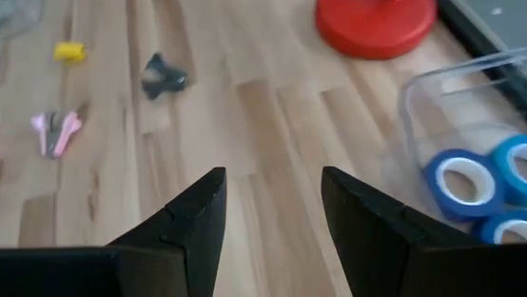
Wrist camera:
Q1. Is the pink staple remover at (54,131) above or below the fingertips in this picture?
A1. In the picture, the pink staple remover at (54,131) is above the fingertips.

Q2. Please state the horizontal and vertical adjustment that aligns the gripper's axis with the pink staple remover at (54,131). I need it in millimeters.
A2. In the gripper frame, pointing the fingers straight at the pink staple remover at (54,131) calls for a shift of 245 mm left and 80 mm down.

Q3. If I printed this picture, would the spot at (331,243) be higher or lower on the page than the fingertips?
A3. The spot at (331,243) is lower in the picture.

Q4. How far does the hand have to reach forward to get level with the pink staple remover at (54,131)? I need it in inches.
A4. About 9.6 in, forward only.

